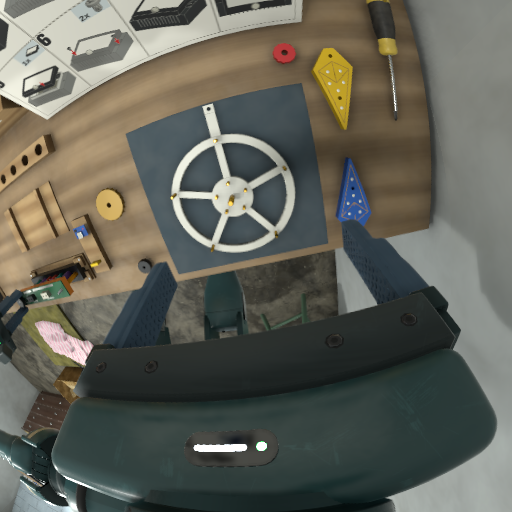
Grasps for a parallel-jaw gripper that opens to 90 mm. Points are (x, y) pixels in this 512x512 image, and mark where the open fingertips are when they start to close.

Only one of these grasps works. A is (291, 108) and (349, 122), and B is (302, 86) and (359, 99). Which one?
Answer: B

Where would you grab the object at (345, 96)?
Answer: [[299, 75], [358, 86]]

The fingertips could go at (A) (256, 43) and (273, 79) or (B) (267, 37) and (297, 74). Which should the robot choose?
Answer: B

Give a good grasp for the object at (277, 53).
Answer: [[265, 48], [301, 62]]

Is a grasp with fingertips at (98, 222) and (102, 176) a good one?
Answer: No

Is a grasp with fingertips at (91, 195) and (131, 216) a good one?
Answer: Yes

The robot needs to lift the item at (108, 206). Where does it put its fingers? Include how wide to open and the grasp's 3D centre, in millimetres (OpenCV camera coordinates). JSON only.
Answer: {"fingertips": [[109, 226], [114, 179]], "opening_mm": 83, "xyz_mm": [-235, -85, 352]}

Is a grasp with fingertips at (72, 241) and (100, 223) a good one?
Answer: Yes

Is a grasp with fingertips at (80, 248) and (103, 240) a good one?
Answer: Yes

